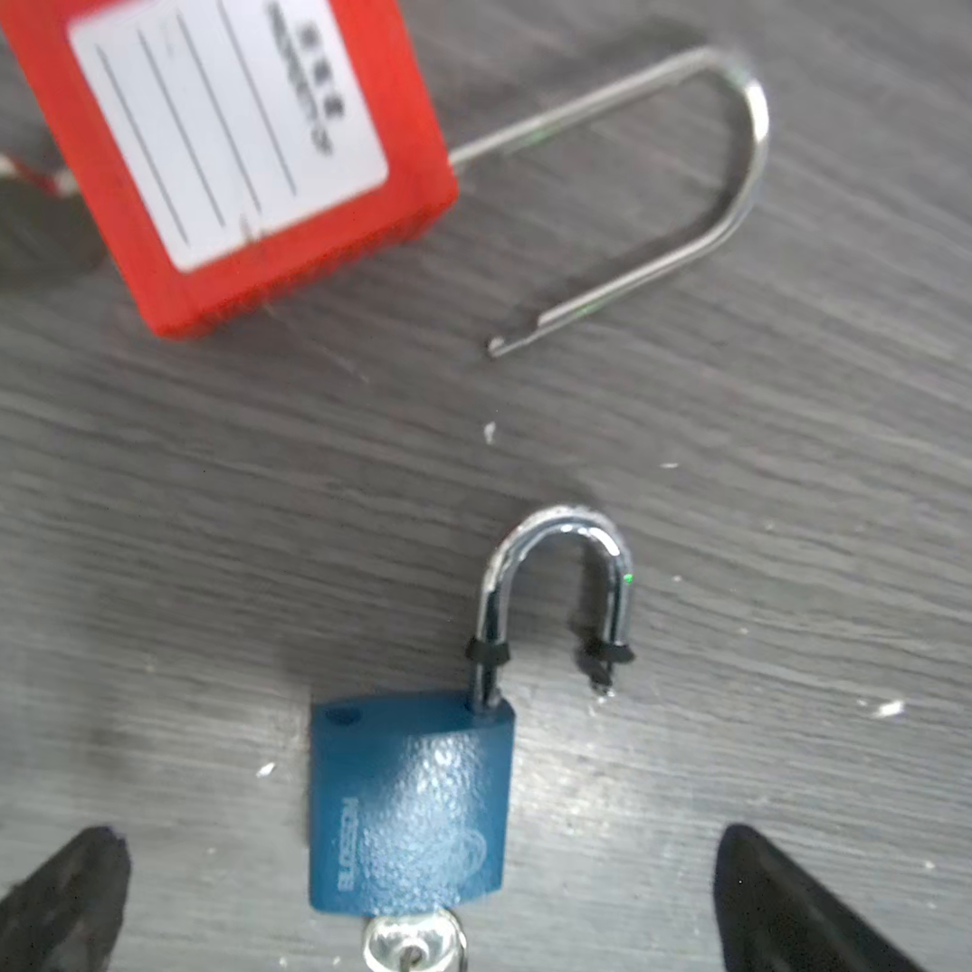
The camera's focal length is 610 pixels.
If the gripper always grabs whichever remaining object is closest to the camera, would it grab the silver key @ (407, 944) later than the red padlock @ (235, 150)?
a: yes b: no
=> a
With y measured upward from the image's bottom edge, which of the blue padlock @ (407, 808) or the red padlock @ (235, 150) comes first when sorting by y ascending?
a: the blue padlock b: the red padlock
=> a
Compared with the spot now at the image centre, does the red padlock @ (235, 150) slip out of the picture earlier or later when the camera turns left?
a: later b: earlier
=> a
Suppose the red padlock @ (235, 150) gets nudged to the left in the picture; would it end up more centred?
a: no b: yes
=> a
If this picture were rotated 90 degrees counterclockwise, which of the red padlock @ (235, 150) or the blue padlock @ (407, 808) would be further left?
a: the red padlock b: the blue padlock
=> a
